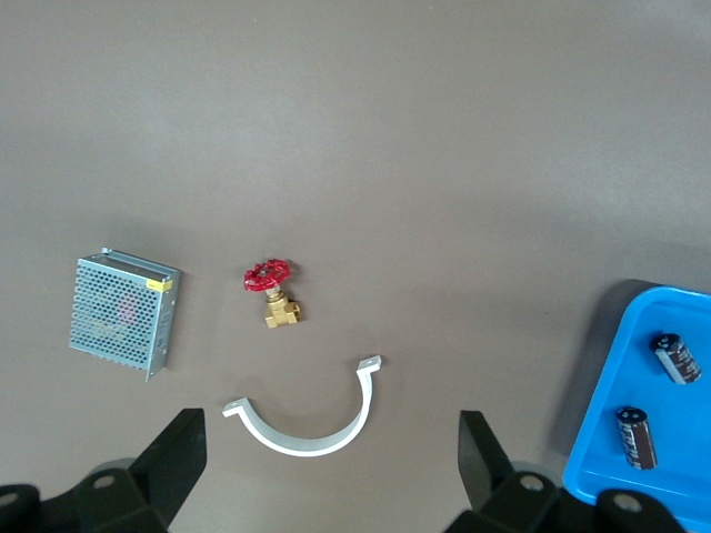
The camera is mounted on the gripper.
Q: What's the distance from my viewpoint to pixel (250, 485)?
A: 0.558 m
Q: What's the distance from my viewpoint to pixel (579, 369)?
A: 0.481 m
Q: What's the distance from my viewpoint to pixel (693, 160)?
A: 0.422 m
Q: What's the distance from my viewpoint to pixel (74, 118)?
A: 0.471 m
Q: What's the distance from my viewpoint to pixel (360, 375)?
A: 0.478 m
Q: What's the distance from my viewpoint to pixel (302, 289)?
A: 0.491 m
